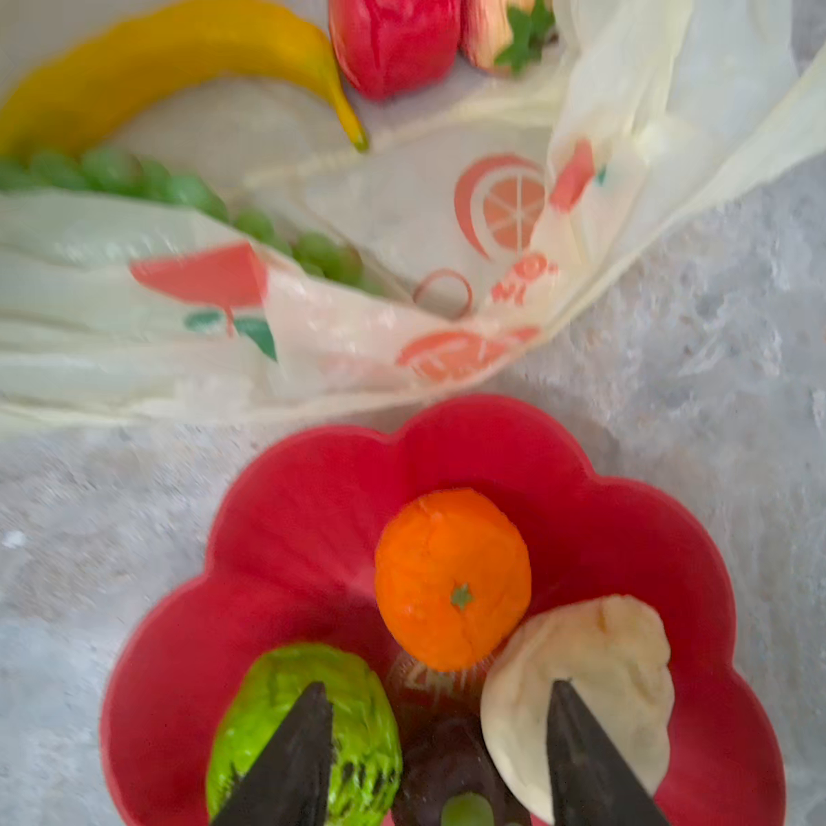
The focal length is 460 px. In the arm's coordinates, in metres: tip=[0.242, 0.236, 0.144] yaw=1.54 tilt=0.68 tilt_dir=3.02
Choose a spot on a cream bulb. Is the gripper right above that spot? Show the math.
Cream bulb: pixel (599, 658)
Where the gripper would land: (429, 627)
Gap right in the image: about 0.061 m
Gap up in the image: about -0.008 m
Image right, in the arm's axes = (cos(yaw), sin(yaw)) = (cos(1.54), sin(1.54)) = (0.031, 1.000)
Image up, in the arm's axes = (-sin(yaw), cos(yaw)) = (-1.000, 0.031)
Move = gap right * image right + gap up * image up = 0.061 * (0.031, 1.000) + (-0.008) * (-1.000, 0.031) = (0.010, 0.061) m
Goal = tip + move = (0.242, 0.236) + (0.010, 0.061) = (0.252, 0.297) m
Distance to move = sqrt(0.010^2 + 0.061^2) = 0.062 m
Lined up (within 0.02 m)? 0.062 >= 0.02, so no
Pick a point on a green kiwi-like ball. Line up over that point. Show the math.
Green kiwi-like ball: pixel (257, 721)
Where the gripper would land: (429, 627)
Gap right in the image: about -0.057 m
Gap up in the image: about -0.025 m
Image right, in the arm's axes = (cos(yaw), sin(yaw)) = (cos(1.54), sin(1.54)) = (0.031, 1.000)
Image up, in the arm's axes = (-sin(yaw), cos(yaw)) = (-1.000, 0.031)
Move = gap right * image right + gap up * image up = -0.057 * (0.031, 1.000) + (-0.025) * (-1.000, 0.031) = (0.023, -0.058) m
Goal = tip + move = (0.242, 0.236) + (0.023, -0.058) = (0.265, 0.178) m
Distance to move = sqrt(0.023^2 + (-0.058)^2) = 0.062 m
Already lined up (within 0.02 m)? 0.062 >= 0.02, so no
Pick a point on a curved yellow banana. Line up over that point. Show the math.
Curved yellow banana: pixel (157, 64)
Where the gripper would land: (429, 627)
Gap right in the image: about -0.148 m
Gap up in the image: about 0.265 m
Image right, in the arm's axes = (cos(yaw), sin(yaw)) = (cos(1.54), sin(1.54)) = (0.031, 1.000)
Image up, in the arm's axes = (-sin(yaw), cos(yaw)) = (-1.000, 0.031)
Move = gap right * image right + gap up * image up = -0.148 * (0.031, 1.000) + 0.265 * (-1.000, 0.031) = (-0.270, -0.140) m
Goal = tip + move = (0.242, 0.236) + (-0.270, -0.140) = (-0.028, 0.096) m
Distance to move = sqrt((-0.270)^2 + (-0.140)^2) = 0.304 m
Already lined up (within 0.02 m)? 0.304 >= 0.02, so no
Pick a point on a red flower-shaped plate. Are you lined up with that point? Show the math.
Red flower-shaped plate: pixel (300, 501)
Where the gripper would land: (429, 627)
Gap right in the image: about -0.054 m
Gap up in the image: about 0.044 m
Image right, in the arm's axes = (cos(yaw), sin(yaw)) = (cos(1.54), sin(1.54)) = (0.031, 1.000)
Image up, in the arm's axes = (-sin(yaw), cos(yaw)) = (-1.000, 0.031)
Move = gap right * image right + gap up * image up = -0.054 * (0.031, 1.000) + 0.044 * (-1.000, 0.031) = (-0.046, -0.053) m
Goal = tip + move = (0.242, 0.236) + (-0.046, -0.053) = (0.196, 0.183) m
Distance to move = sqrt((-0.046)^2 + (-0.053)^2) = 0.070 m
Lined up (within 0.02 m)? 0.070 >= 0.02, so no
